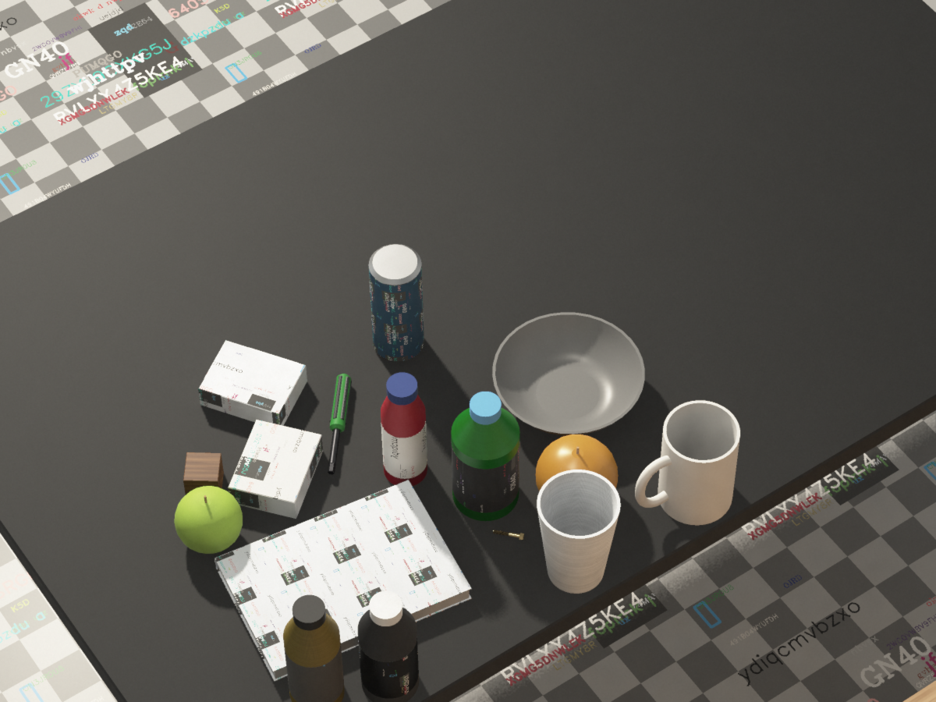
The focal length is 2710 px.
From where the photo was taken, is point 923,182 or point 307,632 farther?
point 923,182

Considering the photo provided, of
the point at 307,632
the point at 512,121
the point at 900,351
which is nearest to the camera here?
the point at 307,632

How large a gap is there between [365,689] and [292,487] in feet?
0.764

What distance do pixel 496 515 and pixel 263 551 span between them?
0.764 feet

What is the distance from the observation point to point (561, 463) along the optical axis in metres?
2.632

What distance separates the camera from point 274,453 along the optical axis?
269.4 cm

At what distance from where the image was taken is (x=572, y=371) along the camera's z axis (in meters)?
2.785

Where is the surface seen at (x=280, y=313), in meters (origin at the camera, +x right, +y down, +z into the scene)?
(-0.197, -0.040, 2.839)

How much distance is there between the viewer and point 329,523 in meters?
2.655

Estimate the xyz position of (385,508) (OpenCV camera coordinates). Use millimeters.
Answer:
(-81, 155, 2665)

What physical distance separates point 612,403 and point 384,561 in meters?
0.301

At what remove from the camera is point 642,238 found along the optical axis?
2.898 metres

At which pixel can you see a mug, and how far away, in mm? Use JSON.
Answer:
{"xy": [694, 464], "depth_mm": 2592}

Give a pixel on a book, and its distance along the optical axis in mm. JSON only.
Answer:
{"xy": [343, 569], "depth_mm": 2622}

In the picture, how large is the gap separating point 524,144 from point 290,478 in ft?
1.718

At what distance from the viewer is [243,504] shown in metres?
2.686

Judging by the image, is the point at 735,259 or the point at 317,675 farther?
the point at 735,259

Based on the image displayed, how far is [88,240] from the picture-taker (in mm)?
2901

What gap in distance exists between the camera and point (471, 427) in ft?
8.496
